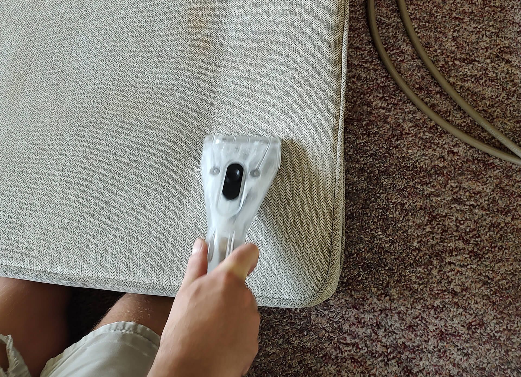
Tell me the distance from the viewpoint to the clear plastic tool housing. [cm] ~65.1 centimetres.
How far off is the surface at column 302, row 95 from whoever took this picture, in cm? ~69.5 centimetres.
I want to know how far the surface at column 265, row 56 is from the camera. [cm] ~71.7 centimetres.
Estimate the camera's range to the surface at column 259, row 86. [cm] ~70.3 centimetres.
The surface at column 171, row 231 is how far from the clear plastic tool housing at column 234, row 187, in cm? ~9.8 centimetres.
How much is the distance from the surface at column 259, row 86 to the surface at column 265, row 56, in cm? ~4.8 centimetres.
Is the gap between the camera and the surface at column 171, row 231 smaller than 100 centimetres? Yes.
